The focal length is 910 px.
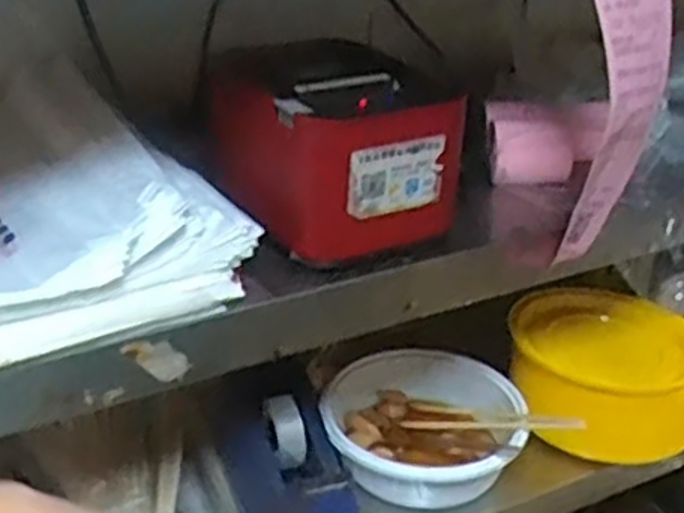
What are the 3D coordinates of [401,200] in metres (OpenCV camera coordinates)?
(0.037, -0.035, 0.568)

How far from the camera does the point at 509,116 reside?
0.72 meters

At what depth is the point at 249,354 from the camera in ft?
1.81

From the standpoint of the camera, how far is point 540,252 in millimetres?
637

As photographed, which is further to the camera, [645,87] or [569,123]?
[569,123]

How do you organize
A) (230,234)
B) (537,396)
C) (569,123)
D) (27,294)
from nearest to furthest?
(27,294), (230,234), (569,123), (537,396)

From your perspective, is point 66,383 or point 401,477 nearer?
point 66,383

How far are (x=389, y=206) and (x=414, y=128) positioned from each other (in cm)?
5.0

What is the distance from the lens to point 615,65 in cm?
55.0

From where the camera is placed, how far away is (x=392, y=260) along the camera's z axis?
1.907 ft

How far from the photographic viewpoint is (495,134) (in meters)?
0.70

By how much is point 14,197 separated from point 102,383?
5.59 inches

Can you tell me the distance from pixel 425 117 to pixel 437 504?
341mm

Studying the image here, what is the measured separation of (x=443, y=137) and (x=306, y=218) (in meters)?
0.10

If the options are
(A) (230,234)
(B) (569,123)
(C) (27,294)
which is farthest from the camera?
(B) (569,123)

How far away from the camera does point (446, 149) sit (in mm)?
572

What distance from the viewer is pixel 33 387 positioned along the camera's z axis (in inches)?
19.83

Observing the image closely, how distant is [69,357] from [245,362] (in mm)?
106

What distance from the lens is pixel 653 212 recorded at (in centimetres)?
67.2

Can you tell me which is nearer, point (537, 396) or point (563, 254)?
point (563, 254)

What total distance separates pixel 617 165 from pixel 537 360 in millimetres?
246

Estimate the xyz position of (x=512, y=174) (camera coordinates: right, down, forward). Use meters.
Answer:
(0.125, -0.060, 0.678)

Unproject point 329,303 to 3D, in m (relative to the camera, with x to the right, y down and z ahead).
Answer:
(-0.008, 0.030, 0.575)
